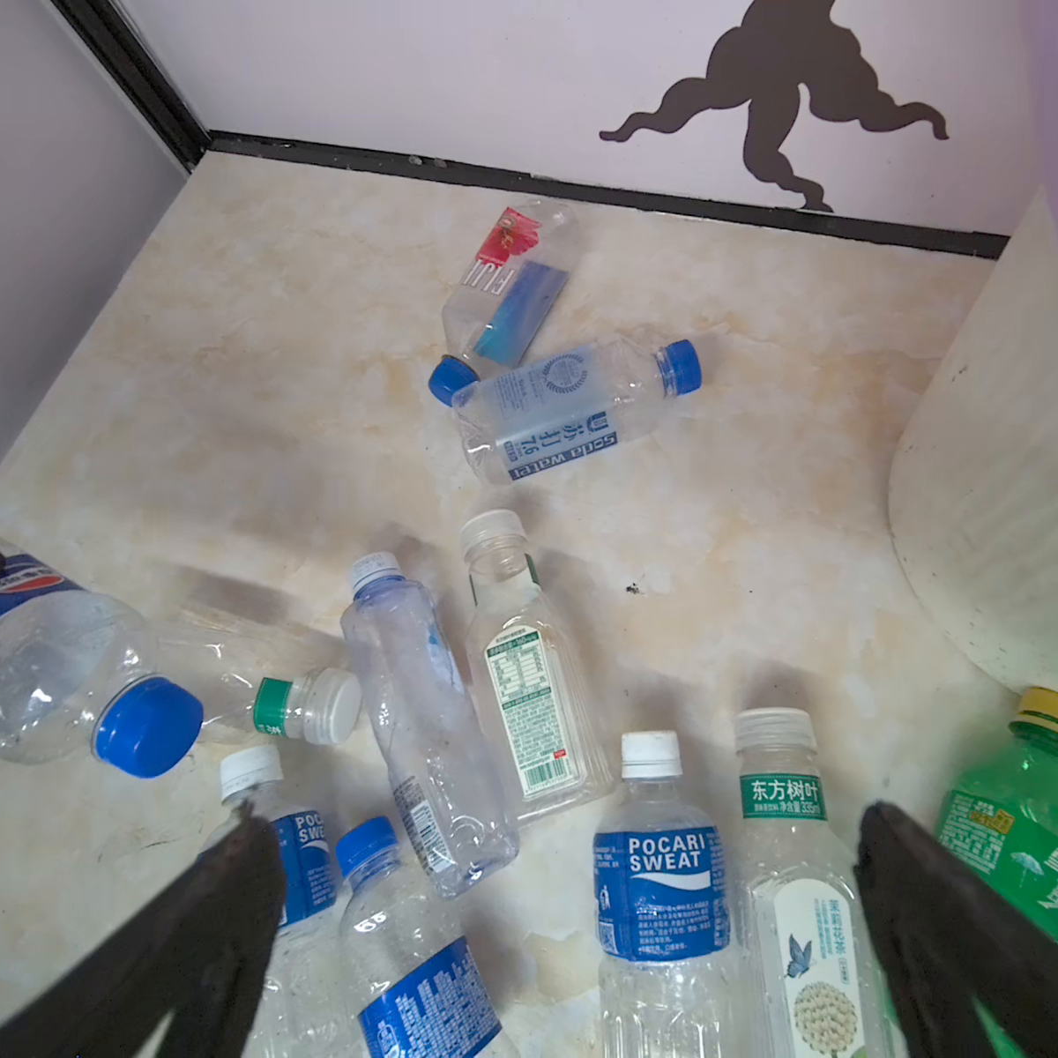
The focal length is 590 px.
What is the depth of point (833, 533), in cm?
37.2
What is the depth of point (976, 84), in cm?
38.8
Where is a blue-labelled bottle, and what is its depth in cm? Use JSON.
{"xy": [584, 402], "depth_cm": 36.8}
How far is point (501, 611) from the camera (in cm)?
34.0
